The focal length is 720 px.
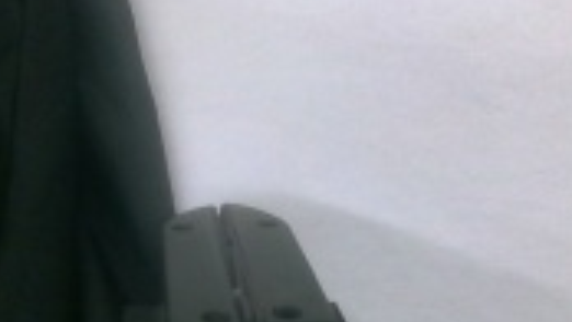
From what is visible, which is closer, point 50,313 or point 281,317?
point 281,317

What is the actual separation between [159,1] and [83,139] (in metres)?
0.036

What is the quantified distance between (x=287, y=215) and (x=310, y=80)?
28mm

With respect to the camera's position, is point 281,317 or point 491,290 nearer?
point 281,317

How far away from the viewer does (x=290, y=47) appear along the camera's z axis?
0.503 feet

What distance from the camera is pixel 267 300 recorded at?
0.080m

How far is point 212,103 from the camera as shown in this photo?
0.148 metres

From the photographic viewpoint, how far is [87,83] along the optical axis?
15.2 centimetres

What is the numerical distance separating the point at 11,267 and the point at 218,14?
0.228ft

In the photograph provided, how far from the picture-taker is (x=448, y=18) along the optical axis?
150mm

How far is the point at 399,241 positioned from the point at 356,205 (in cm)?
1.1

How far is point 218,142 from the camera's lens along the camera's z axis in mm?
145

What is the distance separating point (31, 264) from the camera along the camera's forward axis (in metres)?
0.134

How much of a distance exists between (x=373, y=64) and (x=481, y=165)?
1.14 inches

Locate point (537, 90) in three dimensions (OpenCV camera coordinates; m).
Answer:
(0.045, -0.013, 0.143)

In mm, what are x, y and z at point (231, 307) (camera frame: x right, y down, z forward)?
(-6, 16, 79)

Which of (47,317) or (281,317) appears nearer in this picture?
(281,317)

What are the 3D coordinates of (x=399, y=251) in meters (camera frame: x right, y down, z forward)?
(0.021, 0.017, 0.139)

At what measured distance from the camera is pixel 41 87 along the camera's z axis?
0.151 m

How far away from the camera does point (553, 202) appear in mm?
137
